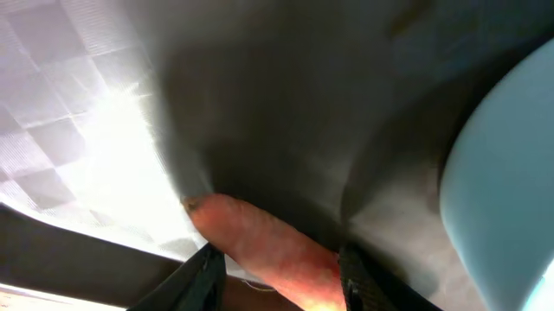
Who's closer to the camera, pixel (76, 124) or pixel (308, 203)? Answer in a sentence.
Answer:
That's pixel (76, 124).
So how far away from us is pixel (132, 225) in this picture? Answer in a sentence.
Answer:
I'd estimate 92mm.
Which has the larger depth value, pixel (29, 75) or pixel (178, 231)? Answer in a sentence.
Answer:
Pixel (178, 231) sits farther back.
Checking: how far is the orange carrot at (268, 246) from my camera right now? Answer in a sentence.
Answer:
Its depth is about 89mm.
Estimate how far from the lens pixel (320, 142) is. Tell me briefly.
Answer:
Maybe 88mm.
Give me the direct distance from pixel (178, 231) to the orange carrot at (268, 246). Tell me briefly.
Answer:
About 32mm.
